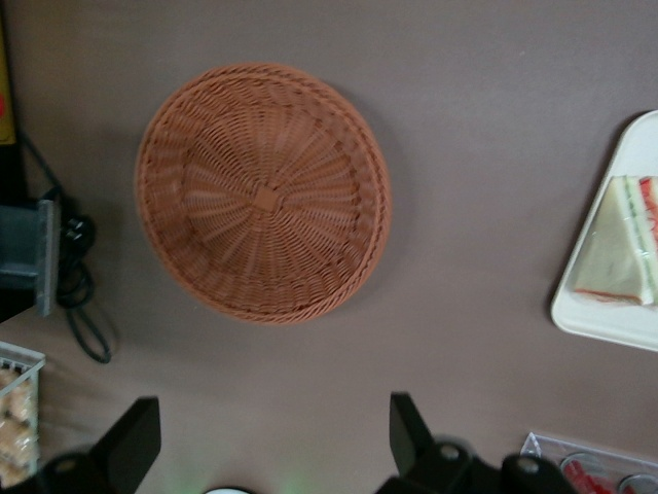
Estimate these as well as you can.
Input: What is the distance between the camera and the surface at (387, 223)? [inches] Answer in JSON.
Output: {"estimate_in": 17}
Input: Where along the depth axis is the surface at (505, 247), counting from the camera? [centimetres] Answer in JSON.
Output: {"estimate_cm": 48}
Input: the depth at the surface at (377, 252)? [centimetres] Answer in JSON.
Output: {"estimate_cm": 44}
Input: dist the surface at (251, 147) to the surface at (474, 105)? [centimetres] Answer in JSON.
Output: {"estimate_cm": 25}
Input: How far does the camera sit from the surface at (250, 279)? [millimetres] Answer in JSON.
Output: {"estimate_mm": 520}
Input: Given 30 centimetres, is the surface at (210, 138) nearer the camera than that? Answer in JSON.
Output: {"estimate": false}
